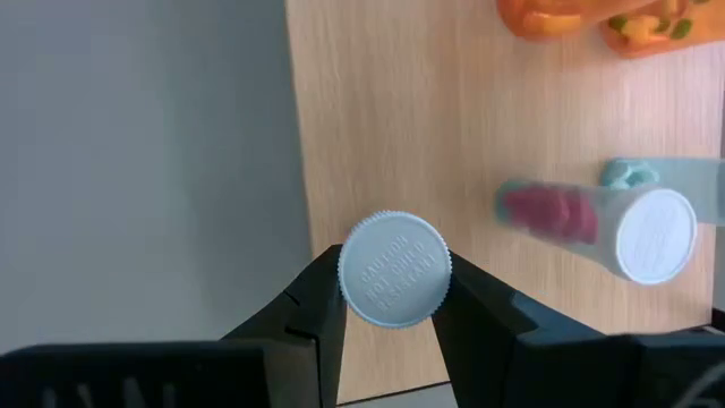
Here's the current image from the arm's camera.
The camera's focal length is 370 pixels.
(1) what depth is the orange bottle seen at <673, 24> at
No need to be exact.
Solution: 15cm
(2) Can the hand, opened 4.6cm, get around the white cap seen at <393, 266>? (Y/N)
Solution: Y
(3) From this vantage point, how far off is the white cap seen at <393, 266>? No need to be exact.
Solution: 8cm
